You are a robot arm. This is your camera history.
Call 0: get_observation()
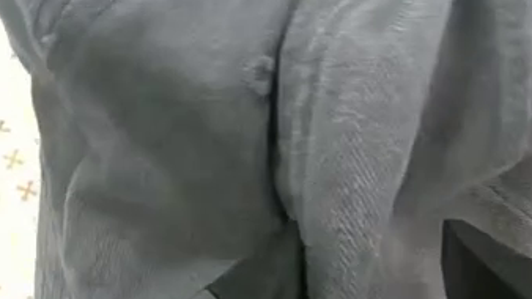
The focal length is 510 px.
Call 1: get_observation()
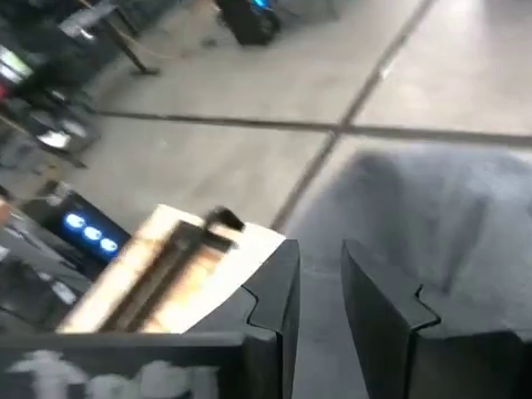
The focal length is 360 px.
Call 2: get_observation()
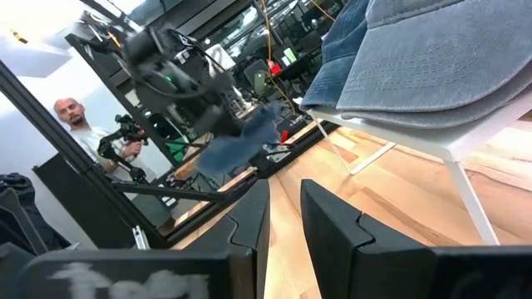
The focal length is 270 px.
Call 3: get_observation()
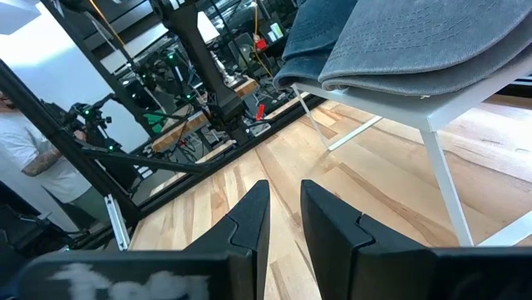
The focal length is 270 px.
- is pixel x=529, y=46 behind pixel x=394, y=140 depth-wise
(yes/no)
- no
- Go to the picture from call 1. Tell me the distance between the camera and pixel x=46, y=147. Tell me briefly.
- Depth: 3388mm.
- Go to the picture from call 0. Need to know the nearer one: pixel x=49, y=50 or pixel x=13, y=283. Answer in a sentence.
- That would be pixel x=49, y=50.
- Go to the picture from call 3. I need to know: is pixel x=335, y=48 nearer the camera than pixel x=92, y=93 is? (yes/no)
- yes
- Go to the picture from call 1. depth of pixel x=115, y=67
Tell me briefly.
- Around 4460mm.
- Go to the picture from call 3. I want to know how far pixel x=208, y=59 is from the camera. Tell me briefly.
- 642mm or so.
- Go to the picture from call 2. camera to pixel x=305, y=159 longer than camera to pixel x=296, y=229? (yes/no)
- yes
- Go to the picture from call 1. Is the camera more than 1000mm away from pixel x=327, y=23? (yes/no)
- yes
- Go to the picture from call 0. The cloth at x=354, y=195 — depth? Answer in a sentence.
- I'd say 90mm.
